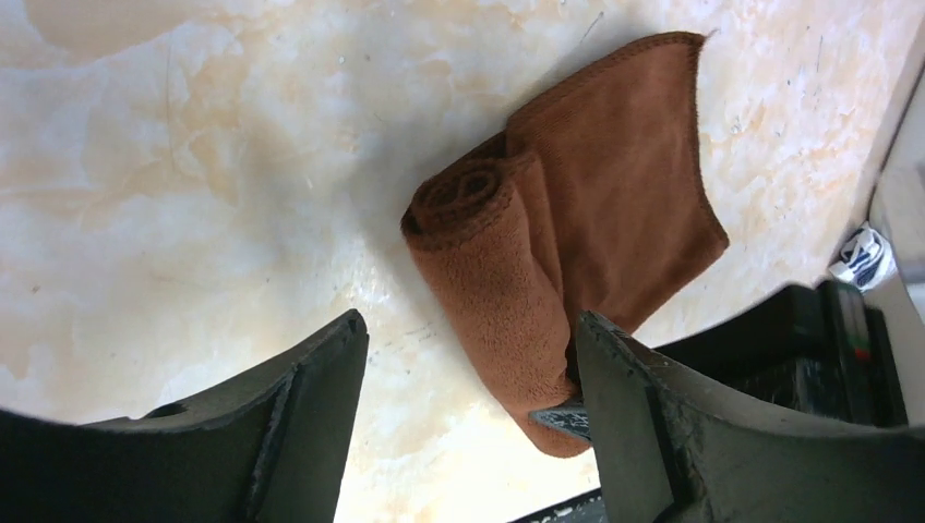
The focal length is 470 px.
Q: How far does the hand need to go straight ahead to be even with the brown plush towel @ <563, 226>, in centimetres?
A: ~7.8cm
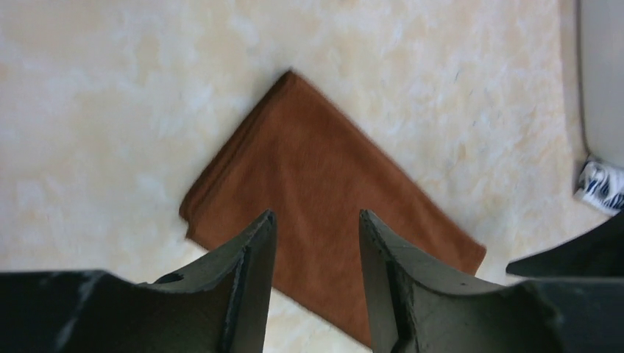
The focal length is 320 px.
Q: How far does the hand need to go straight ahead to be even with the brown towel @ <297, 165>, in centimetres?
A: ~9.3cm
